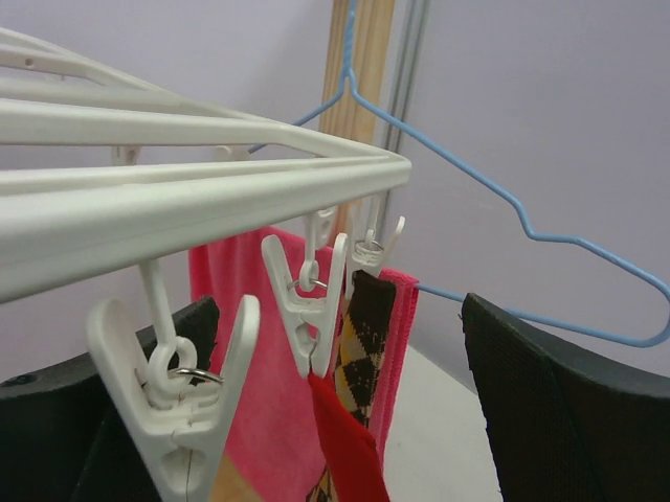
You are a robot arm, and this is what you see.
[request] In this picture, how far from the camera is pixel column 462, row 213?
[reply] 74.1 cm
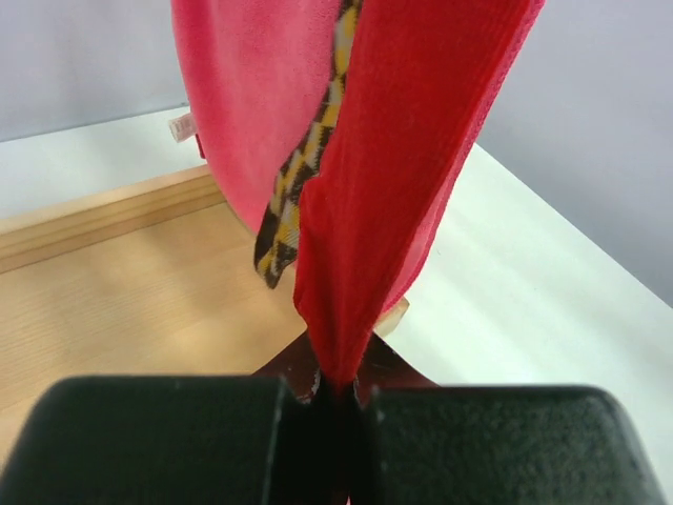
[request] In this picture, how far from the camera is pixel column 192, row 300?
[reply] 37.7 cm
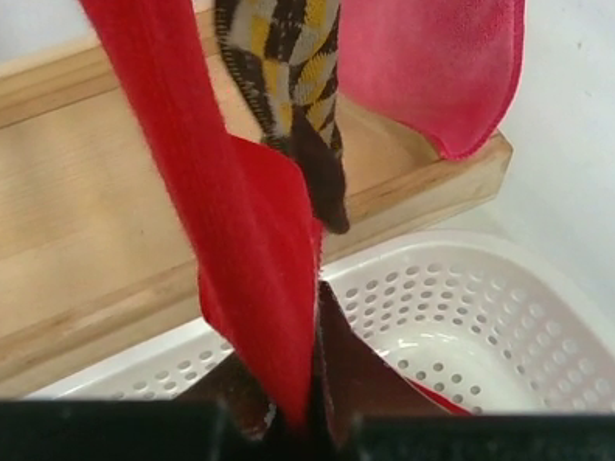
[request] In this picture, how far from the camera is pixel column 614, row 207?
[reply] 41.9 cm
